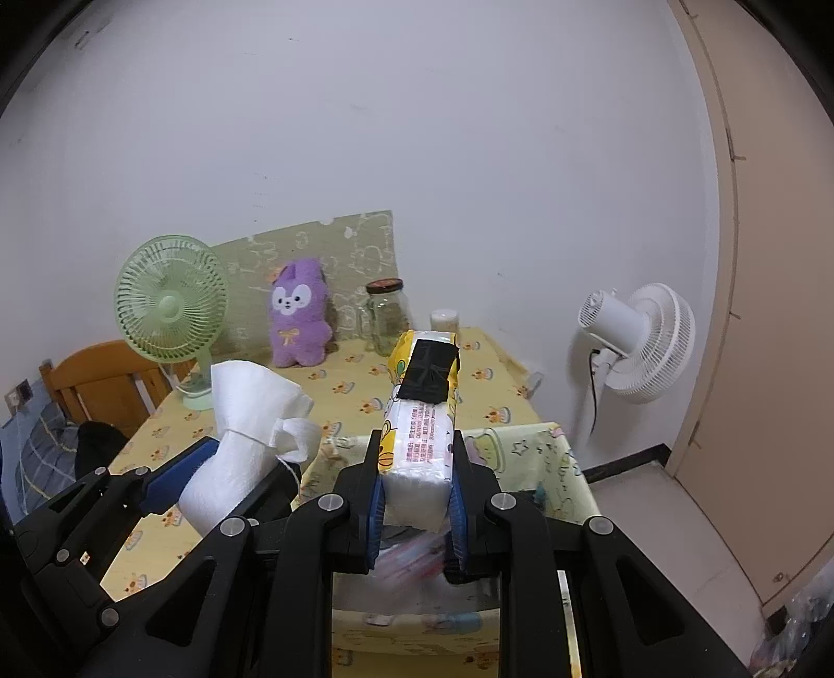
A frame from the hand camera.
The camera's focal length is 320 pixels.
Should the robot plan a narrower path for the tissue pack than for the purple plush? yes
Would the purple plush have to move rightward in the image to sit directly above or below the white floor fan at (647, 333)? yes
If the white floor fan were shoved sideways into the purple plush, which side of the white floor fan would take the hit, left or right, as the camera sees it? left
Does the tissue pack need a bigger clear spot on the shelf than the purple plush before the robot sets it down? no
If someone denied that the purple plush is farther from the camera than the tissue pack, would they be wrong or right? wrong
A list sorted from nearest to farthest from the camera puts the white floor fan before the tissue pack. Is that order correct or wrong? wrong
